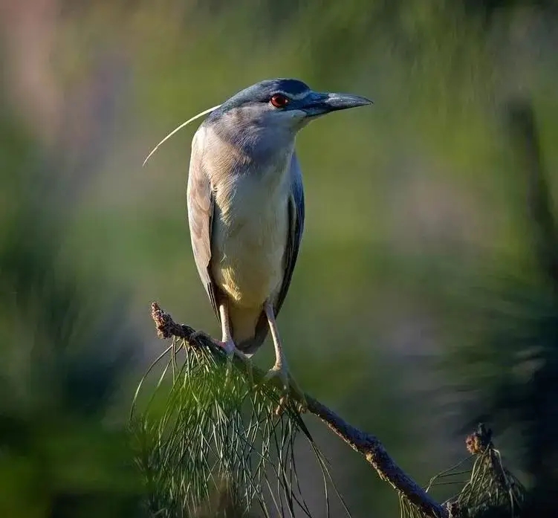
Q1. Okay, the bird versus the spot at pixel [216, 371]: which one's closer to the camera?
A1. the spot at pixel [216, 371]

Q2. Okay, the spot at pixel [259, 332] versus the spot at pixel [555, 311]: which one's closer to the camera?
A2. the spot at pixel [555, 311]

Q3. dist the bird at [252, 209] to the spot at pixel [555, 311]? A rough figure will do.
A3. 65 cm

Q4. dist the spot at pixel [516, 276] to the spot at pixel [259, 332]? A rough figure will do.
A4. 75 cm

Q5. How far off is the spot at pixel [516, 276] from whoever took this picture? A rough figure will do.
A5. 84 cm

